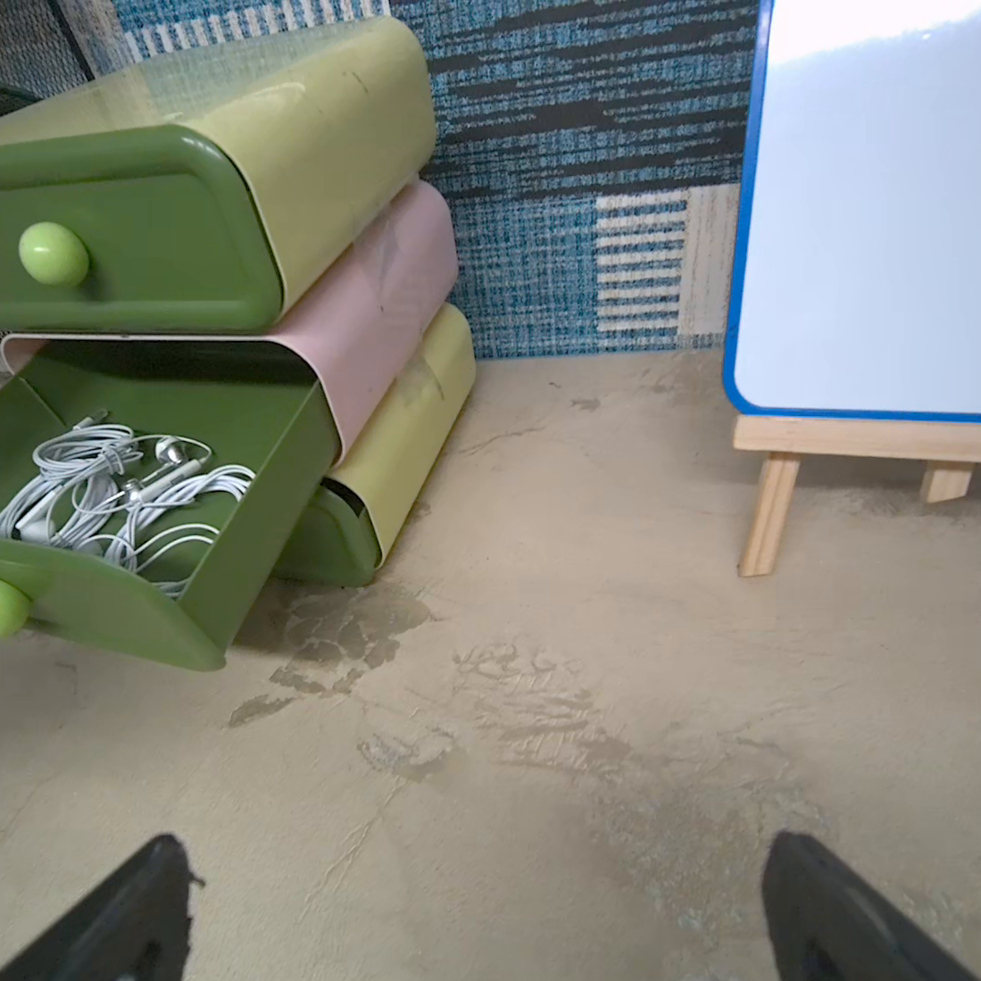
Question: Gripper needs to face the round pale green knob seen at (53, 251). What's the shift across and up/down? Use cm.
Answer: left: 18.3, up: 7.3

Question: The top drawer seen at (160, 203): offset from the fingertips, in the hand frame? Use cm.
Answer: left: 12.9, up: 9.0, forward: 20.4

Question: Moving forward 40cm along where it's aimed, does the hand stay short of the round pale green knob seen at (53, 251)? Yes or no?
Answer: No

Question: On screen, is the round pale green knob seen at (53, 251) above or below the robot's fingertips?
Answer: Above

